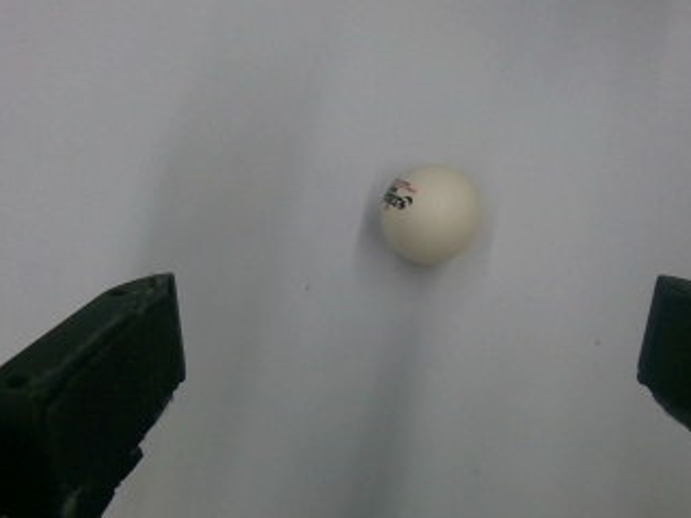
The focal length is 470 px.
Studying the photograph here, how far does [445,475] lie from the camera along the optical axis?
0.631ft

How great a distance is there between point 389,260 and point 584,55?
135 mm

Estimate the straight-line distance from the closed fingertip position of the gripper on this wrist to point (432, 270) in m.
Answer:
0.10

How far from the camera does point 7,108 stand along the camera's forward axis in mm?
258

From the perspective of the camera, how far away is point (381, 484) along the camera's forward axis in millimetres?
196

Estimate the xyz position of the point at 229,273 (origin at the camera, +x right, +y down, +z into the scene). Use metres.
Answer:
(-0.054, 0.007, 0.223)

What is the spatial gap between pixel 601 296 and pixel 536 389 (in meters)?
0.05

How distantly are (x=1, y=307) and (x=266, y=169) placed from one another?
0.487ft

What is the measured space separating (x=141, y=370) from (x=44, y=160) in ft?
0.74

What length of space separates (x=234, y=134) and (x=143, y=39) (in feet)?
0.26

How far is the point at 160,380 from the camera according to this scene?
0.253ft

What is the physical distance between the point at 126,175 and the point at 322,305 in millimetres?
122

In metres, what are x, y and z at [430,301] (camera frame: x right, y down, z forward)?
(0.038, 0.019, 0.206)

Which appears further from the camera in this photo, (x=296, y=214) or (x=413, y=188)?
(x=296, y=214)

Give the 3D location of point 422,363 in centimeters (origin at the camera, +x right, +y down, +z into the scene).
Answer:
(3.3, 4.5, 20.2)

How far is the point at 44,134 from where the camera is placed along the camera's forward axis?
0.25 meters

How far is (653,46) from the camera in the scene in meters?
0.21

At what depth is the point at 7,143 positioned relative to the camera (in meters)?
0.25

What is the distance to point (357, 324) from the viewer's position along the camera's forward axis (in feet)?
0.69

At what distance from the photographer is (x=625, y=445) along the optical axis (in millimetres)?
184

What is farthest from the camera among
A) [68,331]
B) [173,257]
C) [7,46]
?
[7,46]

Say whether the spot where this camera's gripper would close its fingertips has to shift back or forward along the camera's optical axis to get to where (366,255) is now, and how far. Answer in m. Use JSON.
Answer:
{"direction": "forward", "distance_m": 0.102}

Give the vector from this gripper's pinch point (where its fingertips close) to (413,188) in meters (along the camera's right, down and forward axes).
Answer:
(0.010, -0.033, 0.067)

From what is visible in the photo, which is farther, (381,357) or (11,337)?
(11,337)

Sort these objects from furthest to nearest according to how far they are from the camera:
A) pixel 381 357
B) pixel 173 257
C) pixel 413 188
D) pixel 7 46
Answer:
pixel 7 46 > pixel 173 257 > pixel 381 357 > pixel 413 188

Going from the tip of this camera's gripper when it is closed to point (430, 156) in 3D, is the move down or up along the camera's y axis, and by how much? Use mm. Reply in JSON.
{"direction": "up", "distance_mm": 55}
